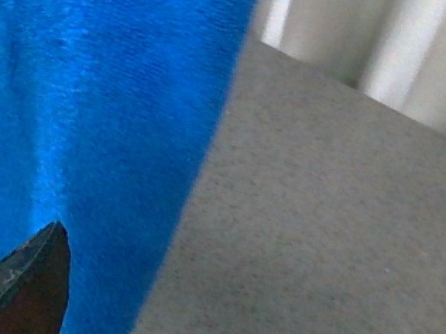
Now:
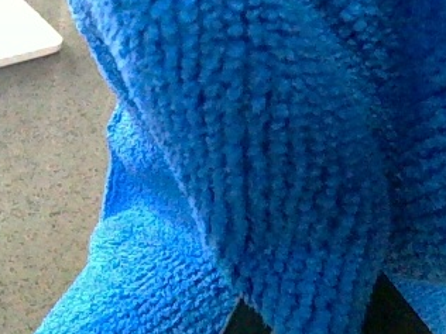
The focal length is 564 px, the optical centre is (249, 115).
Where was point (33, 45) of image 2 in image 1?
out of view
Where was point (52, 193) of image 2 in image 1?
out of view
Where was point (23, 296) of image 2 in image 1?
out of view
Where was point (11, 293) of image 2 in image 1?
out of view
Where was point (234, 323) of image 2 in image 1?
on the gripper
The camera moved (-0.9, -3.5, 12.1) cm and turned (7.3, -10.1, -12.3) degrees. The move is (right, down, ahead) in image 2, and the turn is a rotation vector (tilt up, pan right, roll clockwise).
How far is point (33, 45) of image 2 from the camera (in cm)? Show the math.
Same point in image 1: out of view, so can't triangulate
Depth by eye ≈ 52.1 cm
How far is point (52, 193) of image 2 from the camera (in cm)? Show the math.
Same point in image 1: out of view, so can't triangulate
Depth by eye ≈ 40.1 cm
